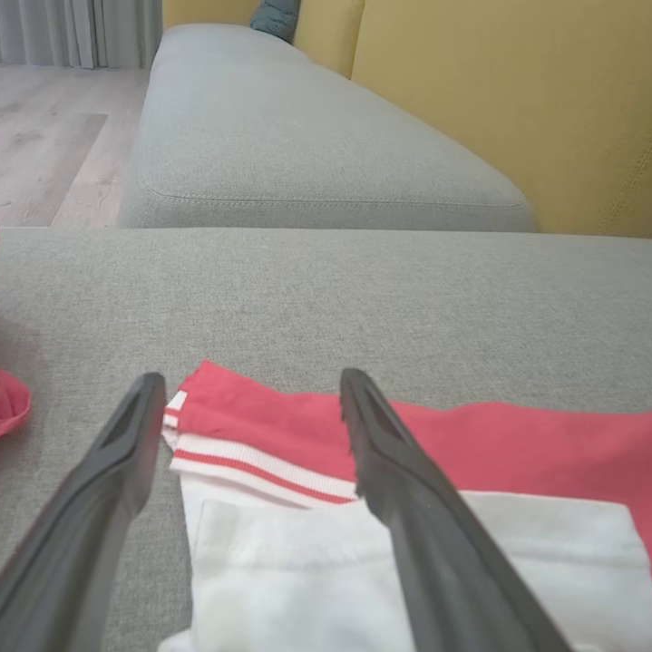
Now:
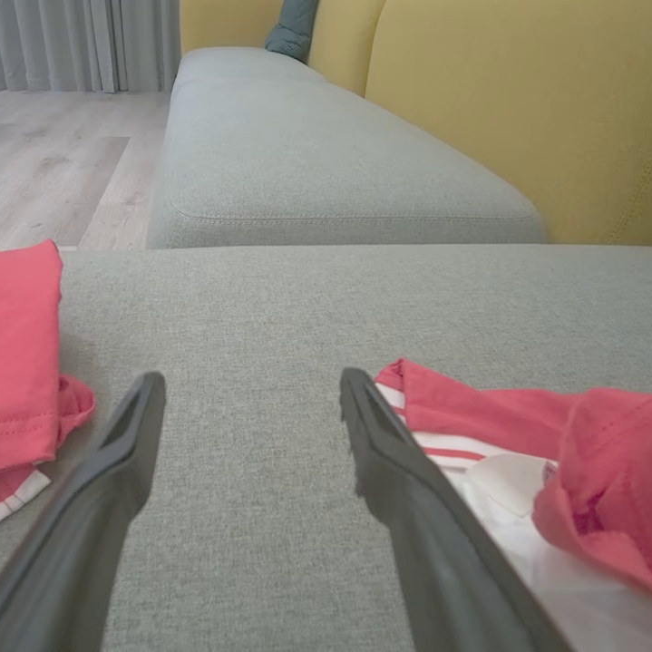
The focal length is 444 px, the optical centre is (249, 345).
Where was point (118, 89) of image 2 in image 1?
[97, 65]
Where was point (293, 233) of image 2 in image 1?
[273, 216]
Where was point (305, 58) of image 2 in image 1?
[290, 38]
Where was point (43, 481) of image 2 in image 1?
out of view
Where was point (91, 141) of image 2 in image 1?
[67, 117]
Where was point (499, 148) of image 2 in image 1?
[488, 134]
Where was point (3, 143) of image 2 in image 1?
out of view
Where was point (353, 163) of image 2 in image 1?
[338, 144]
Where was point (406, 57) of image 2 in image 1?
[395, 38]
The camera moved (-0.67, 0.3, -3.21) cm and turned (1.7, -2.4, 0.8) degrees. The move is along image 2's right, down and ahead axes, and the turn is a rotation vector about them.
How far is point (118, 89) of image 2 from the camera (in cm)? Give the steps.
Match in image 1: (97, 65)
Lens distortion: small
Without the rotation = (97, 65) rotated by (-1.7, 2.4, -0.8) degrees = (116, 89)
Shift in x = 116 - 118 = -2 px, too small to triangulate
Estimated depth ≈ 327.6 cm
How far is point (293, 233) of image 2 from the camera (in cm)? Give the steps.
Match in image 1: (273, 216)
Lens distortion: small
Without the rotation = (273, 216) rotated by (-1.7, 2.4, -0.8) degrees = (290, 229)
Shift in y = 229 - 233 = -4 px, too small to triangulate
Estimated depth ≈ 57.0 cm
